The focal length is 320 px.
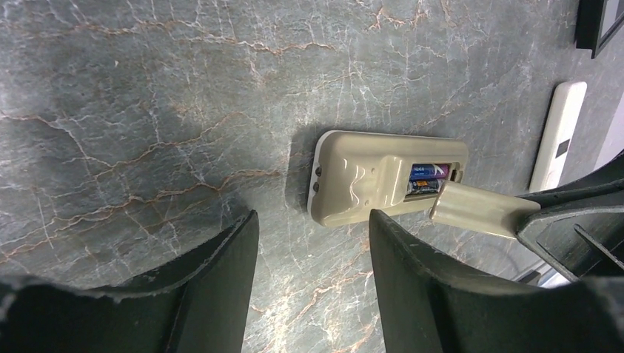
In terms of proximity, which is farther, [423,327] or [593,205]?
[593,205]

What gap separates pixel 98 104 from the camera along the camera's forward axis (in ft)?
0.339

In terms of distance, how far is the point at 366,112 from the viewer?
17.8 centimetres

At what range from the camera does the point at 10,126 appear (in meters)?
0.093

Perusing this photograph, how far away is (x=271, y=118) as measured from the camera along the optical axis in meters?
0.143

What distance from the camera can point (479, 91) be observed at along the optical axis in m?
0.246

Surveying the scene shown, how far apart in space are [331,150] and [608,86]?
56.4 cm

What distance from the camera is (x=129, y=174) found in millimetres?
115

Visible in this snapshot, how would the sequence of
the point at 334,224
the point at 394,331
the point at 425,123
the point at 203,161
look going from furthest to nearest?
the point at 425,123
the point at 334,224
the point at 203,161
the point at 394,331

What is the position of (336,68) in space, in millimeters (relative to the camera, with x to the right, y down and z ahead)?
(12, -53, 157)

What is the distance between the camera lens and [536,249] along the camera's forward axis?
0.553ft

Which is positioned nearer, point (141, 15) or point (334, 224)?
point (141, 15)

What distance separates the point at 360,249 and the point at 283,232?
0.224ft

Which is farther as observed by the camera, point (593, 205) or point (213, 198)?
point (593, 205)

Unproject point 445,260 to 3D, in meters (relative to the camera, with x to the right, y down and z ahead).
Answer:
(0.036, 0.023, 0.087)

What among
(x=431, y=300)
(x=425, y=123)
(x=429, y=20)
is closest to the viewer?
(x=431, y=300)

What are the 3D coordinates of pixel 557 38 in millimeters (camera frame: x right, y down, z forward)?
(242, -136, 309)

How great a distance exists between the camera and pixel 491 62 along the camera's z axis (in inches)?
9.63

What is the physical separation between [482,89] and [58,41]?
0.261 m

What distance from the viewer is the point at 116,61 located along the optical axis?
10.3 centimetres

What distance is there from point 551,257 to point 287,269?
145 mm

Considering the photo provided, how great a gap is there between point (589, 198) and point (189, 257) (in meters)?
0.204

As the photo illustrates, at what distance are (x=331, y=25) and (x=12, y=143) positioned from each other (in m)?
0.126
